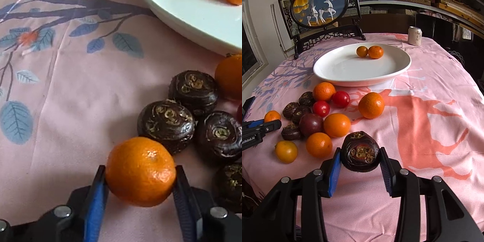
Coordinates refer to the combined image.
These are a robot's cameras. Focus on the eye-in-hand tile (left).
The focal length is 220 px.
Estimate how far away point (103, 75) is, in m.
0.185
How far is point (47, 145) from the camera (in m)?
0.144
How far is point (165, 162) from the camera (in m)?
0.106
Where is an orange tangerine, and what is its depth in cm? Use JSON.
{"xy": [141, 171], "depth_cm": 9.8}
